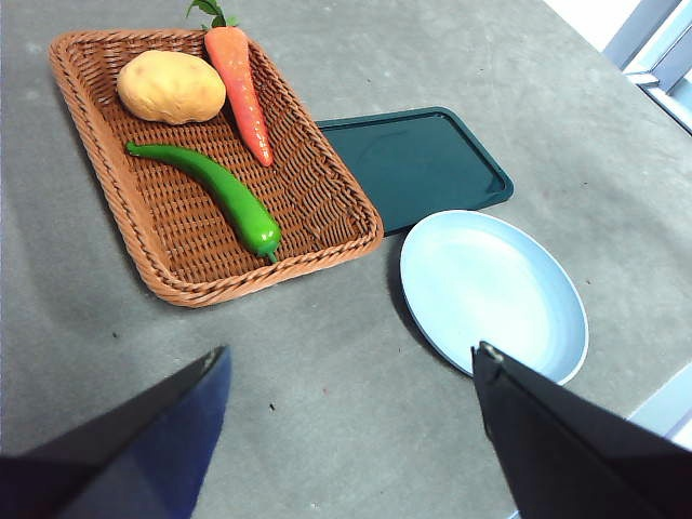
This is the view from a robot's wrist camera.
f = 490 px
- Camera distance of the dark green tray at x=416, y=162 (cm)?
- 57.2cm
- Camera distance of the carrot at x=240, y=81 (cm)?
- 46.3cm
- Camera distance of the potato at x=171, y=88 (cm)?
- 42.5cm
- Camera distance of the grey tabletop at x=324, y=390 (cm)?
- 37.6cm
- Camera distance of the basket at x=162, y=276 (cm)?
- 31.8cm
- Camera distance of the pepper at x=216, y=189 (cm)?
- 41.1cm
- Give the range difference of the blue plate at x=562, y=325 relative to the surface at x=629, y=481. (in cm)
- 40.9cm
